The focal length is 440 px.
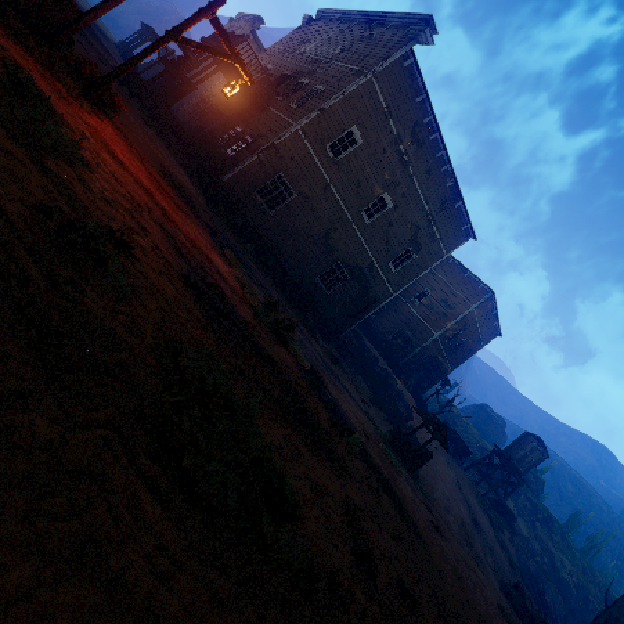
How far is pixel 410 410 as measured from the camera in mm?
29458

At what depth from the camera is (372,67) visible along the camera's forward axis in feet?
60.9

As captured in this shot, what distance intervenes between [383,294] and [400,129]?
31.3 feet

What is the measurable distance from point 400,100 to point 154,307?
61.4 ft

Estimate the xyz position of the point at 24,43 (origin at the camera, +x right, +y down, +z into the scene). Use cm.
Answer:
(-475, -447, 726)

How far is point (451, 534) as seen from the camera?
1665 centimetres

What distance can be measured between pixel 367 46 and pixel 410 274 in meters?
12.5

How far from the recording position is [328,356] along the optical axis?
21990 mm

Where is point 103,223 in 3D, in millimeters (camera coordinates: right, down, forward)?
(-2282, -994, 4954)

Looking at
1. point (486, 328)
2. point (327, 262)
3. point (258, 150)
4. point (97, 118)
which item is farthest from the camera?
point (486, 328)

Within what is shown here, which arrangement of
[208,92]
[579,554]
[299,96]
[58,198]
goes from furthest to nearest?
[579,554] > [208,92] > [299,96] > [58,198]

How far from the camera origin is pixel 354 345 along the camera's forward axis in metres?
32.3

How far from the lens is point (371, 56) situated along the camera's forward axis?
1945 cm

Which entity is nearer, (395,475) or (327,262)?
(395,475)

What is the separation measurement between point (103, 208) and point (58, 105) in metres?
2.70

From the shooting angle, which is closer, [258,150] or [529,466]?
[258,150]

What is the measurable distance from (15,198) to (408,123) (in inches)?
787

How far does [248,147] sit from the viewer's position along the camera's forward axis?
19.4 meters

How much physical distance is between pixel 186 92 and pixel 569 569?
51.5 m

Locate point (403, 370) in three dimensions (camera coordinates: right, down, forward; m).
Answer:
(7.96, 4.86, 38.24)

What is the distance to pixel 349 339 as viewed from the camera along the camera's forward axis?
105 ft

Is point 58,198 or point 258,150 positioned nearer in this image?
point 58,198

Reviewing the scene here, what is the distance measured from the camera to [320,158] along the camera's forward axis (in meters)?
19.7
